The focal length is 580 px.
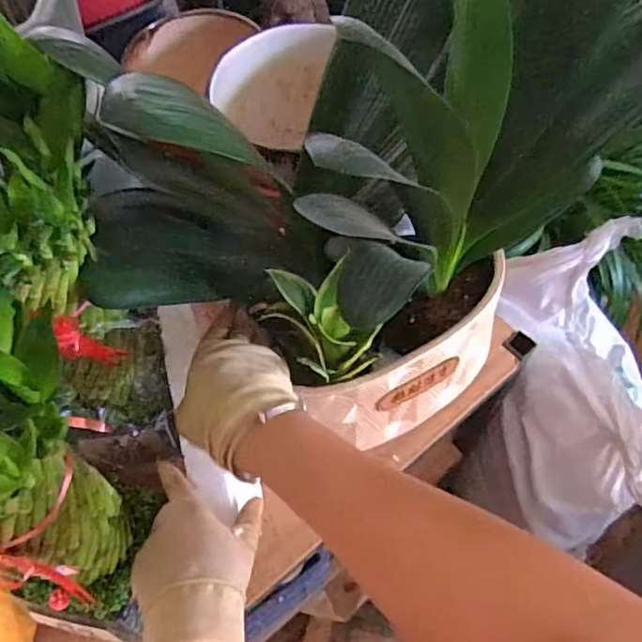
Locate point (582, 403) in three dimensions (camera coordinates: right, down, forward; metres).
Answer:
(0.330, 0.104, 0.727)

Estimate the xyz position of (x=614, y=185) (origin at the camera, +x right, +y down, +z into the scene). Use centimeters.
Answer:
(56.1, -25.9, 110.3)

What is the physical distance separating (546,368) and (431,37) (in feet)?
1.648

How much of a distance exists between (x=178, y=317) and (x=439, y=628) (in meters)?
0.381

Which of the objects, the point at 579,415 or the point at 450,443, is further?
the point at 450,443

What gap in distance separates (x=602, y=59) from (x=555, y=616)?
361mm

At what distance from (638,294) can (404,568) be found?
100.9cm

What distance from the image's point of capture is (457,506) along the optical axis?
12.35 inches

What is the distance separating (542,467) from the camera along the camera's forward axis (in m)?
0.838

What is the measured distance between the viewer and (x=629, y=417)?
0.658m

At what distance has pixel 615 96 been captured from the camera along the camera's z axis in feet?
1.336

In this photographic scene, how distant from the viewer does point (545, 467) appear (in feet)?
2.733

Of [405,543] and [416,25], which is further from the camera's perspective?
[416,25]

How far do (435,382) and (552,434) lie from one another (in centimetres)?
32.7

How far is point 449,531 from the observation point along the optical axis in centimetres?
31.0

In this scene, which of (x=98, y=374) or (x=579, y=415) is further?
(x=579, y=415)

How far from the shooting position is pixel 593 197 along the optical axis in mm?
1121

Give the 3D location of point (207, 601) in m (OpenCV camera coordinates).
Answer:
(-0.080, 0.198, 0.406)

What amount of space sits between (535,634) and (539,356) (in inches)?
21.58

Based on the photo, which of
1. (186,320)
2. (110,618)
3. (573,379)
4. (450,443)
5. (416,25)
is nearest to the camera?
(416,25)

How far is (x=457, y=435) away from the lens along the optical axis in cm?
101.9

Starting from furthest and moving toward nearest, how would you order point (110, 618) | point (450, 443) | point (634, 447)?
point (450, 443), point (634, 447), point (110, 618)

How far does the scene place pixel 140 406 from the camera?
56.2 centimetres
